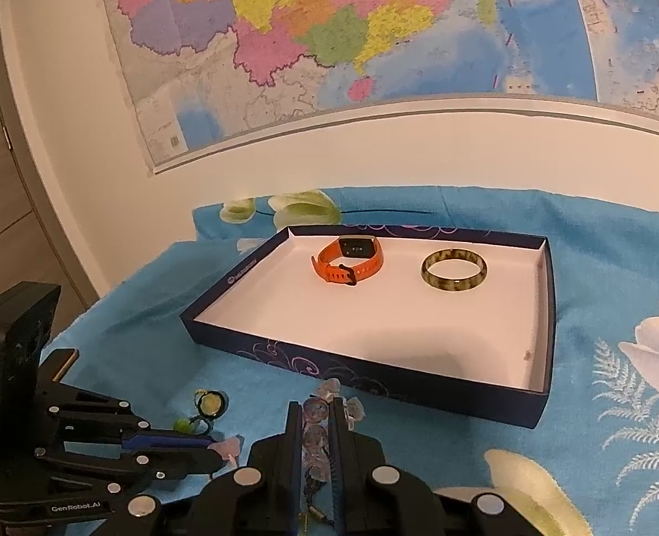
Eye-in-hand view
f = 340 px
Looking through the camera, the green disc pendant at x=211, y=404 is about 21.9 cm away.
The shallow dark-blue tray at x=366, y=381 appears at a camera distance of 20.0 cm.
Between point x=121, y=356 and point x=284, y=220, the one more in the foreground is point x=121, y=356.
Between point x=77, y=228 and point x=388, y=65, the one that lies farther from the camera is point x=77, y=228.
Going straight from the green disc pendant at x=211, y=404 to the shallow dark-blue tray at x=366, y=381 covers 11.3 cm.
From the camera's viewpoint, the farther of point x=554, y=394 and point x=362, y=50 is point x=362, y=50.
From the lens, point x=557, y=235 is about 31.4 cm away.
